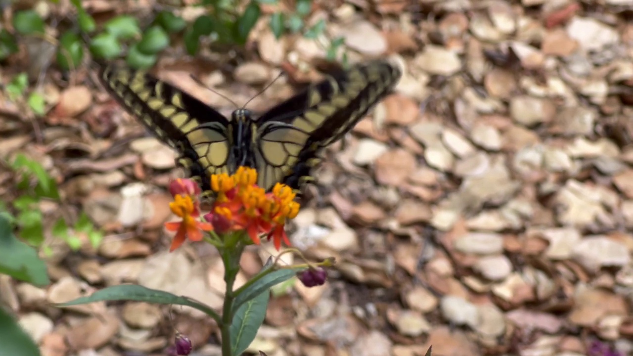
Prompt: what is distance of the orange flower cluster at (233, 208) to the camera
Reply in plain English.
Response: The orange flower cluster at (233, 208) is at a depth of 217 mm.

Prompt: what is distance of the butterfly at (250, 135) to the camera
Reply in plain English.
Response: As far as I can tell, the butterfly at (250, 135) is 295 mm from the camera.

